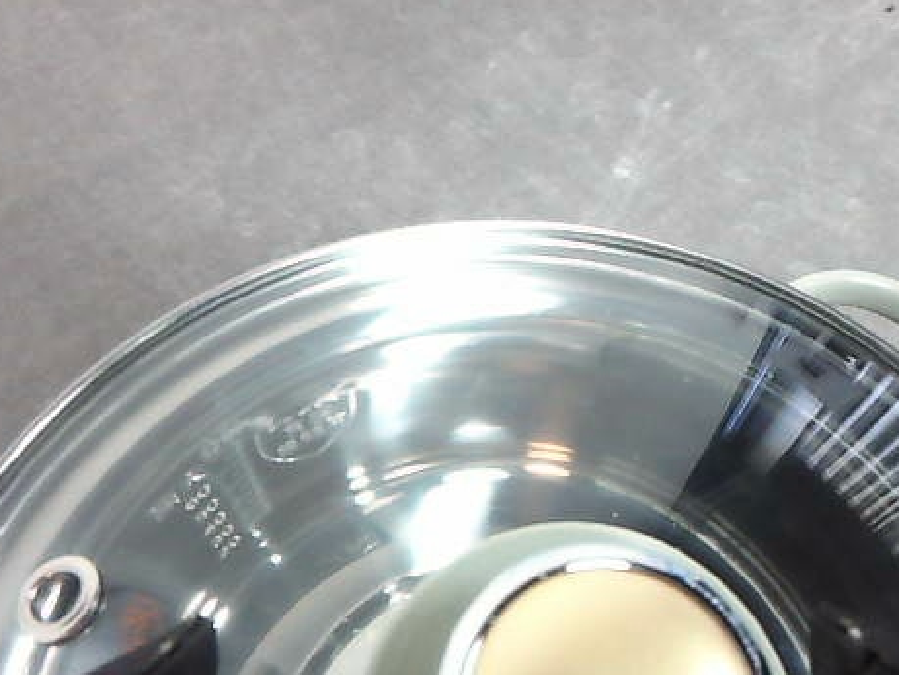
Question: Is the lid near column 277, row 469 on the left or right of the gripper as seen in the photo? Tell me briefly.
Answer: Left, I think.

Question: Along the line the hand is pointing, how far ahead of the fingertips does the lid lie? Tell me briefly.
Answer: The lid: 8.6 cm.

